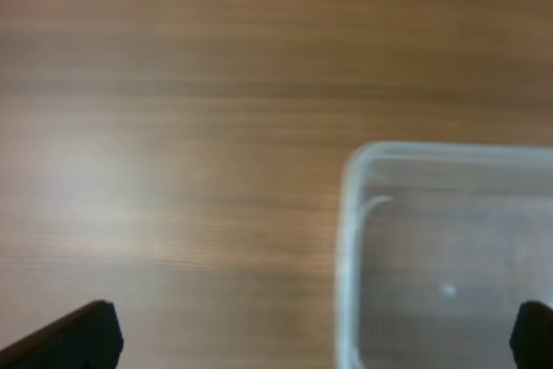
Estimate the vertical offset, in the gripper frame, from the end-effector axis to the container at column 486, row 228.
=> 11.8 cm down
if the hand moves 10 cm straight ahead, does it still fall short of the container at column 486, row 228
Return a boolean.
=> true
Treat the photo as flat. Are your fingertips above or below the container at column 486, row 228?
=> below
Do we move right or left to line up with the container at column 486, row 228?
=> right
